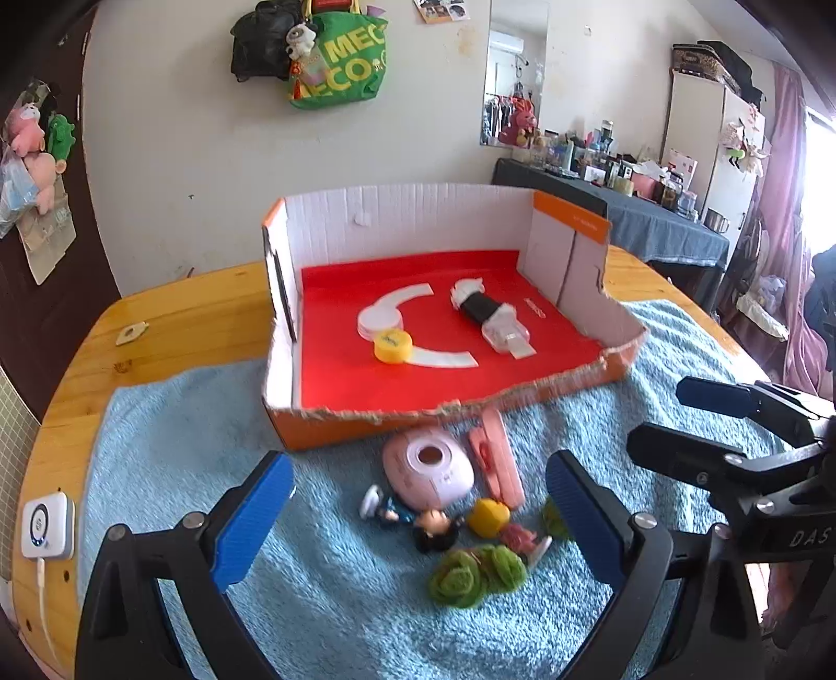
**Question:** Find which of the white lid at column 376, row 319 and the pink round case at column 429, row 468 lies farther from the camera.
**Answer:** white lid

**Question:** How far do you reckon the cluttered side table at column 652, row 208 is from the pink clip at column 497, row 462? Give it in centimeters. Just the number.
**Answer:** 130.3

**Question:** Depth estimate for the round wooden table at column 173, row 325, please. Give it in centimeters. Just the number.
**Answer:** 29.8

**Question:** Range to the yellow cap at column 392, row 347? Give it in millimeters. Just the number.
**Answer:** 243

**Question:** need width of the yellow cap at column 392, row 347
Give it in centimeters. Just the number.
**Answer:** 3.0

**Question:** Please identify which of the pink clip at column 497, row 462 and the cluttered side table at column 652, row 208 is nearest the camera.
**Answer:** pink clip

